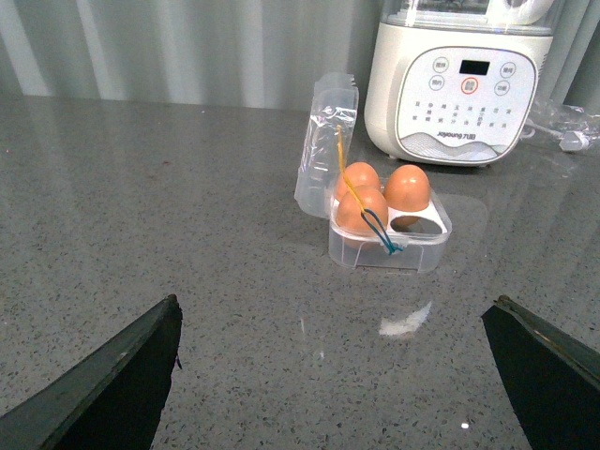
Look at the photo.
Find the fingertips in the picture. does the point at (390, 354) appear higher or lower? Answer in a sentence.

In the picture, the point at (390, 354) appears lower than the fingertips.

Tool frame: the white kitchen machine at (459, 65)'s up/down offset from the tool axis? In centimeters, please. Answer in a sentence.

In the end effector frame, the vertical misalignment between the approach axis and the white kitchen machine is 2.2 cm up.

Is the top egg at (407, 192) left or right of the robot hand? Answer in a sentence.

In this image, the top egg at (407, 192) sits on the gripper's right.

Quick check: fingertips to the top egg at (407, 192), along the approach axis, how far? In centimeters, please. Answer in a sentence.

Moving straight along its axis, the tool tip reaches the level of the top egg at (407, 192) after 22.7 cm.

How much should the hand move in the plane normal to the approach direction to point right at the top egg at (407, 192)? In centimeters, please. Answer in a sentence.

To center the top egg at (407, 192) on the tool axis, the gripper moves 8.7 cm right and 6.7 cm down.

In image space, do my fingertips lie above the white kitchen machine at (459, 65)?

No.

